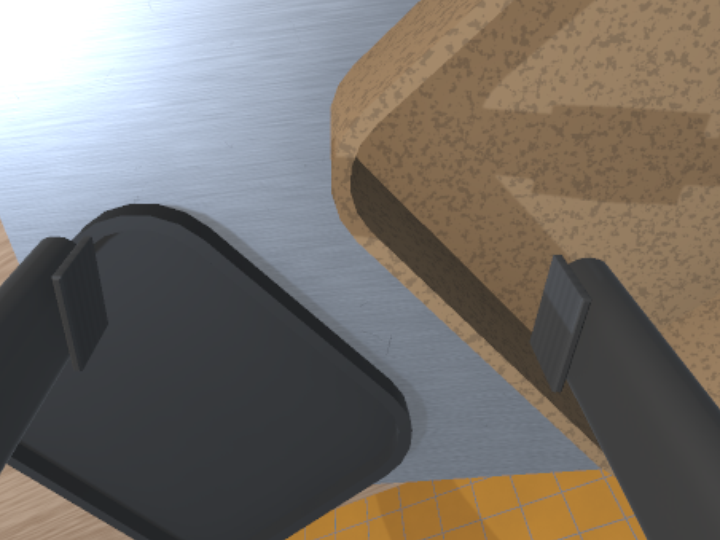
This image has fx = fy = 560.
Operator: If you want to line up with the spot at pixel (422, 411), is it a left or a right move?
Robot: Right.
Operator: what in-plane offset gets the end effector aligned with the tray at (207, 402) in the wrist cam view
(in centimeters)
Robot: Left by 5.9cm, then down by 15.2cm.
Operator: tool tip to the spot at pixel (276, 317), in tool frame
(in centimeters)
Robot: Left by 2.2cm, then down by 9.8cm, then forward by 11.2cm.
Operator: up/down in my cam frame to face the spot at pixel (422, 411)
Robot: Down.
